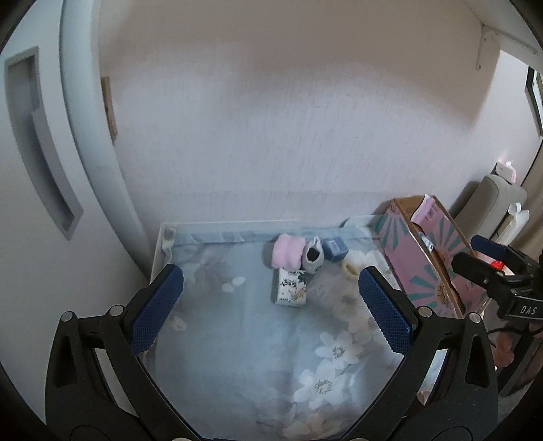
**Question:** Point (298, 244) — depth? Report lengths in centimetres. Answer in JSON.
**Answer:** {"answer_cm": 36.5}

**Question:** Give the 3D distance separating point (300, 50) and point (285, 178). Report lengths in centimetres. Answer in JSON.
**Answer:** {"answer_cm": 20.6}

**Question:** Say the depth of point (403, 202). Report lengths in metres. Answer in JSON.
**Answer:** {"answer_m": 0.414}

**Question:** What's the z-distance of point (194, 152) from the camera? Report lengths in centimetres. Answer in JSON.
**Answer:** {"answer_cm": 27.6}

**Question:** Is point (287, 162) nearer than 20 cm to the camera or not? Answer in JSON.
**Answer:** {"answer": false}

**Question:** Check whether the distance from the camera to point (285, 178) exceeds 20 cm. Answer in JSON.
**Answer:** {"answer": true}

